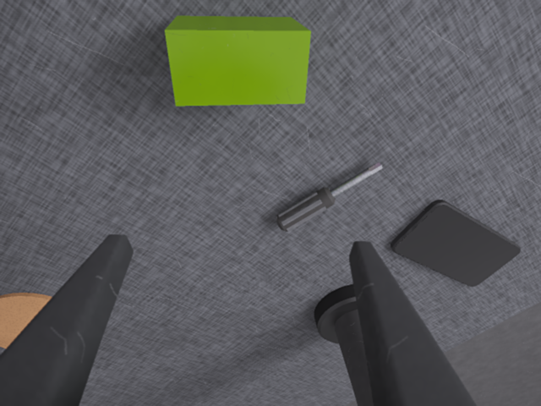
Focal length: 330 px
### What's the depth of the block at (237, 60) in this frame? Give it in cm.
16.4

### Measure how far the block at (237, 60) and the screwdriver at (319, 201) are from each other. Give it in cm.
14.0

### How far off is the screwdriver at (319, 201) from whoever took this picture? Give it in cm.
27.2

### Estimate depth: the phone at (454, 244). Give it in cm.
33.7

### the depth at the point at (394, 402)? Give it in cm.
7.8

